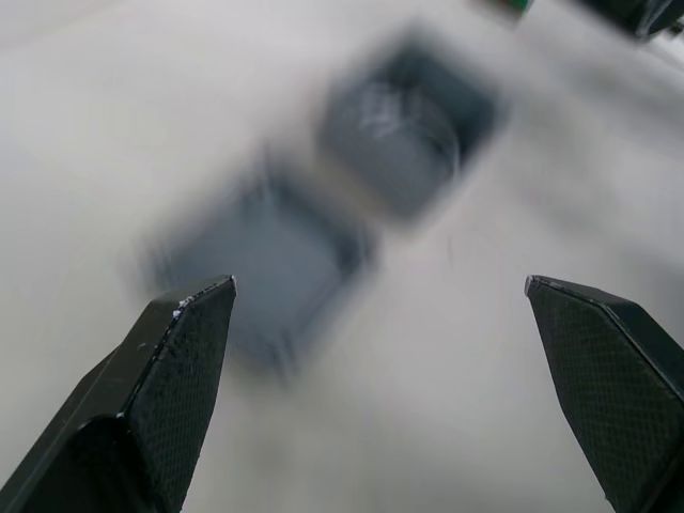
From where this photo was taken, how far away is the spot at pixel x=304, y=205, in millimetres? Return JSON.
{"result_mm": 192}
Depth of the spot at pixel x=186, y=448 from the viewer, in millimetres? Return JSON.
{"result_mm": 70}
Tell me how far into the scene the spot at pixel x=190, y=355 sits, measured from the camera. I need it in millimetres. Return JSON.
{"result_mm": 74}
What's the range from the camera to the spot at pixel x=397, y=210, in millimetres? Return JSON.
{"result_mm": 208}
